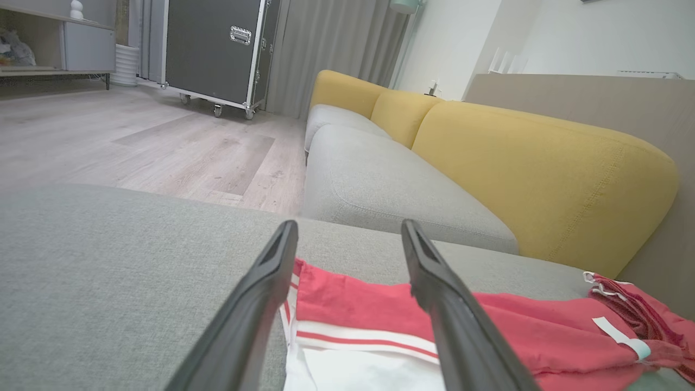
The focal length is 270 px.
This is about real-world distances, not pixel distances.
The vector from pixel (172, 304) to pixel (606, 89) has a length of 138.8 cm.
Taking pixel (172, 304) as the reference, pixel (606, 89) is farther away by 71.4 cm.
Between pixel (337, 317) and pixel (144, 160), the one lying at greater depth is pixel (144, 160).
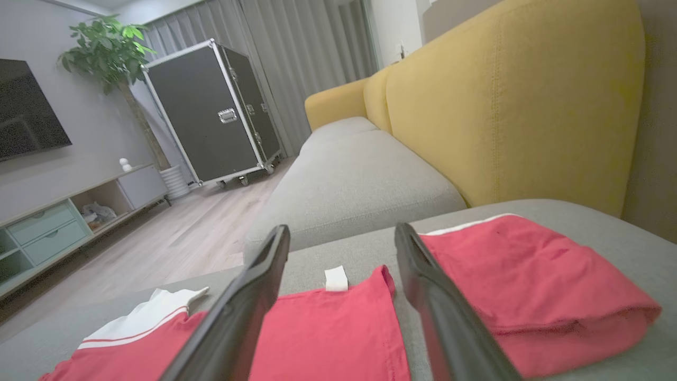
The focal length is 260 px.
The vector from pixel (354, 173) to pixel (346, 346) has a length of 61.4 cm.
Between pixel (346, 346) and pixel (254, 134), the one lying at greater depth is pixel (254, 134).
